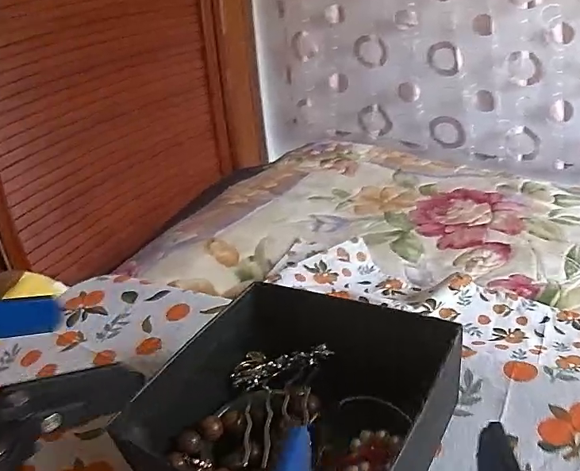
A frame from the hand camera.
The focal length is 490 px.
The depth of the spot at pixel <374, 127> is 2173 millimetres.
The distance between the lens and the spot at pixel <348, 15> is 2008 millimetres.
The spot at pixel <384, 183> is at a depth of 1262 millimetres.
Between the spot at pixel <76, 68> and the spot at pixel <302, 301>, the one that comes first in depth is the spot at pixel <302, 301>.
The distance between the lens and the spot at pixel <74, 353> is 359 millimetres.
The depth of the spot at pixel <341, 436> is 228 millimetres.
The spot at pixel <74, 353> and the spot at pixel <341, 436> are 240 millimetres apart.
The 3D distance between the spot at pixel <302, 301> and the spot at pixel <384, 183> comes to 1033 millimetres.
